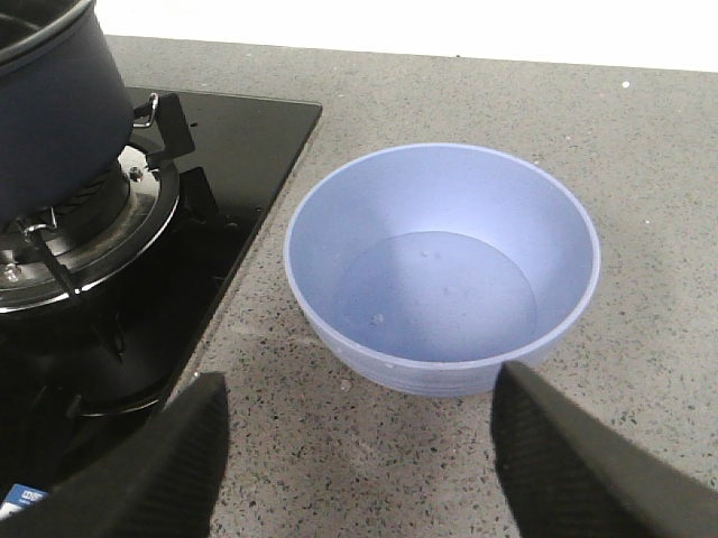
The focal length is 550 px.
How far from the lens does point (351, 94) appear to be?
492 millimetres

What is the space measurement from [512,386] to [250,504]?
0.197m

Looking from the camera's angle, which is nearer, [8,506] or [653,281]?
[8,506]

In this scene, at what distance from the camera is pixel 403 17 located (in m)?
0.520

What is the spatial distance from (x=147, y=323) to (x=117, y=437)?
0.233 ft

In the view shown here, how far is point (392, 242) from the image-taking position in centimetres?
34.3

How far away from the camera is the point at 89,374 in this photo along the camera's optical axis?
12.08 inches

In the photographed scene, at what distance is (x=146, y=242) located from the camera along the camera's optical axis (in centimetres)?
36.7

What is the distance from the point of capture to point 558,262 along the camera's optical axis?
27.9cm

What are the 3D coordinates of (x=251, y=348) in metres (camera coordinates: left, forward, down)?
(0.064, 0.316, 0.052)

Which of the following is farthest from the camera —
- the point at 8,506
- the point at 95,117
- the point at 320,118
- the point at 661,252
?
the point at 320,118

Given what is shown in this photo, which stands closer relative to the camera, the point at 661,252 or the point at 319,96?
the point at 661,252

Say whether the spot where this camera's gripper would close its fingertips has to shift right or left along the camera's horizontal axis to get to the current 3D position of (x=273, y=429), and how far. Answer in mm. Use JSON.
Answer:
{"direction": "left", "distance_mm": 47}

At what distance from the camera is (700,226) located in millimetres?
358

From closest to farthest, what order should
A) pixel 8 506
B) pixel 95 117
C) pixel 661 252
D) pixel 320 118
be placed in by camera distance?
pixel 8 506, pixel 95 117, pixel 661 252, pixel 320 118

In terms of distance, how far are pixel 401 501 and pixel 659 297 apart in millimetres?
191

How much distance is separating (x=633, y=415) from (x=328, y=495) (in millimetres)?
155

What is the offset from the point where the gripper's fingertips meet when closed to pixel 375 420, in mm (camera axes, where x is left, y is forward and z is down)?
(-5, 163, 52)

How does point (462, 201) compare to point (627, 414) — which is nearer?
point (627, 414)

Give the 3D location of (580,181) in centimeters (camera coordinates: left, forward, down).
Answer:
(-15.6, 39.6, -5.5)

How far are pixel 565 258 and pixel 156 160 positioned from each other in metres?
0.298

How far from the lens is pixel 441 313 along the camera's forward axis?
1.027 feet

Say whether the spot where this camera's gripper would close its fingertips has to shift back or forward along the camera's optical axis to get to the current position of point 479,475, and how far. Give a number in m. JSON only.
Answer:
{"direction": "forward", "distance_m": 0.142}

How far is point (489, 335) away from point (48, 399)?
0.785 ft

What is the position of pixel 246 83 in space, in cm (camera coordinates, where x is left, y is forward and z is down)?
(10.9, 51.5, -16.3)

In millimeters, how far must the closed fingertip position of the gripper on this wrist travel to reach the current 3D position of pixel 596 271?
161

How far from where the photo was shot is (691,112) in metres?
0.442
